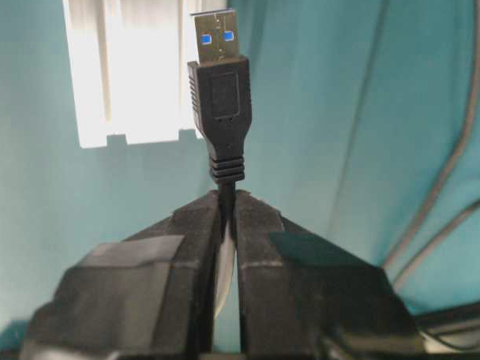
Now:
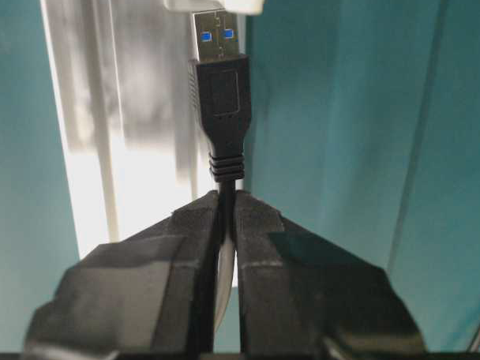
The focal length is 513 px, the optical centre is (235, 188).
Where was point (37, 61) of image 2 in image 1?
out of view
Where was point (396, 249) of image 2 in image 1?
[360, 116]
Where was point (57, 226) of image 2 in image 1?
[46, 70]
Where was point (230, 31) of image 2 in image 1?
moved
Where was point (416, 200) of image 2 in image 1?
[381, 68]
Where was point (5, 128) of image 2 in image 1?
out of view
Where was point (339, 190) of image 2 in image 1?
[312, 53]
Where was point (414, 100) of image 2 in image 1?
out of view
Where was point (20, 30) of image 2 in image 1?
out of view
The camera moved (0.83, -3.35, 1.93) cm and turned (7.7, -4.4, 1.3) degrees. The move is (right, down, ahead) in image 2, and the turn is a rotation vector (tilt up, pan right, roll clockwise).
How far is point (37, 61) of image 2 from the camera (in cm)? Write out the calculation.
Match in image 1: out of view, so can't triangulate
Depth by eye ≈ 17.5 cm
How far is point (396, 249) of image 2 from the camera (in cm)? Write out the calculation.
Match in image 1: (360, 116)
Lens distortion: small
With the camera's turn undone = (360, 116) rotated by (-7.7, 4.4, -1.3) degrees = (400, 181)
Parallax in y = 181 - 249 = -68 px
Pixels from centre = 181 - 188 = -7 px
Depth = (focal length * move down - pixels from centre * move ahead) / parallax = (513 * (-3.35) - (-7) * 1.93) / (-68) = (-1718.55 - (-13.51)) / (-68) = -1705.04 / (-68) = 25.1 cm
